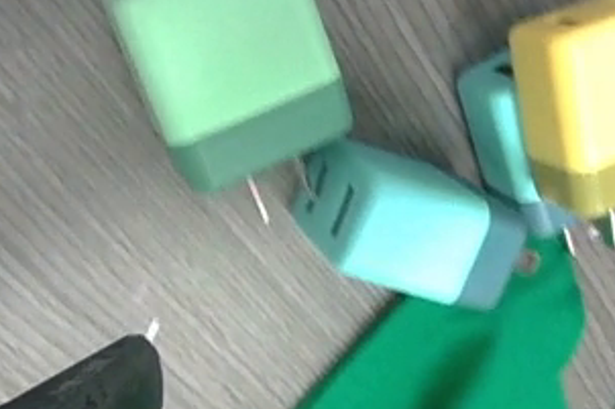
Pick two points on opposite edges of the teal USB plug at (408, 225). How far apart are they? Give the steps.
True size: about 5.7 cm
Endpoints: (298, 192), (520, 260)
Size in the image = sqrt((520 - 298)^2 + (260 - 192)^2) = 232 px
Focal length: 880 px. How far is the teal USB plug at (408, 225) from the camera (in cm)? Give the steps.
Depth = focal length * true size / size in the image = 880 * 5.7 / 232 = 21.6 cm
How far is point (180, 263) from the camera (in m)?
0.22
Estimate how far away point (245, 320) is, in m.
0.23
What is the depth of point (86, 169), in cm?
20.2
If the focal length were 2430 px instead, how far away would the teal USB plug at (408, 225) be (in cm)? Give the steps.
Depth = focal length * true size / size in the image = 2430 * 5.7 / 232 = 59.7 cm
